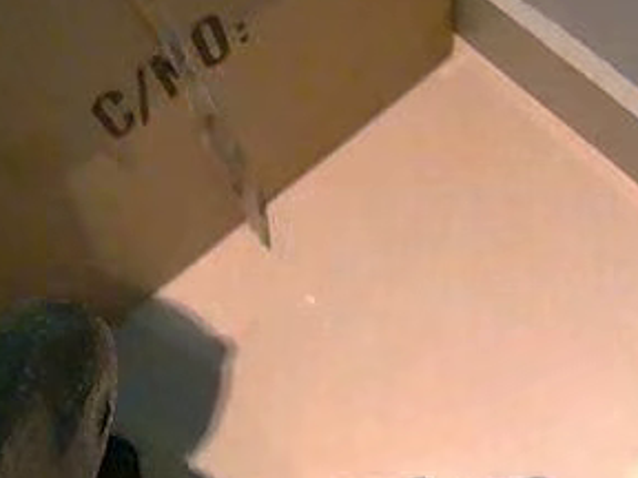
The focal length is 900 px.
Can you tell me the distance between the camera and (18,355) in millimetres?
82

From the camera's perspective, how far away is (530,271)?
2.549ft

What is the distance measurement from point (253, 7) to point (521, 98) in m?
0.330

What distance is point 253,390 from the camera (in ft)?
2.579

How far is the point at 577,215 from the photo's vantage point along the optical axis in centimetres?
78.7

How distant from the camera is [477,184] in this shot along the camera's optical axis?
81.5 cm

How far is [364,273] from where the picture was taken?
0.805 meters

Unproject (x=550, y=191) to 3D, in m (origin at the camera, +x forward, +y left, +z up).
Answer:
(0.799, -0.207, 0.042)

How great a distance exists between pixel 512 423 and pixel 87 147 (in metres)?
0.406

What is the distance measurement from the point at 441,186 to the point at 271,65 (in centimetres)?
22.9

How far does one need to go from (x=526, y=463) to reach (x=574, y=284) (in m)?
0.161

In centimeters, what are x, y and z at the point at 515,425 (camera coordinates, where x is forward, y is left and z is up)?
(73.2, -16.3, -15.7)

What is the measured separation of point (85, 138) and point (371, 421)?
1.115 feet

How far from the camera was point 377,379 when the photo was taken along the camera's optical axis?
76.8cm

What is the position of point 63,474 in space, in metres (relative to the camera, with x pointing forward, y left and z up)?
(0.083, 0.024, -0.022)

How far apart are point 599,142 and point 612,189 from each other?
0.043 meters

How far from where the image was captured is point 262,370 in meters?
0.791

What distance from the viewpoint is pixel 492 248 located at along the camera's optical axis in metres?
0.790
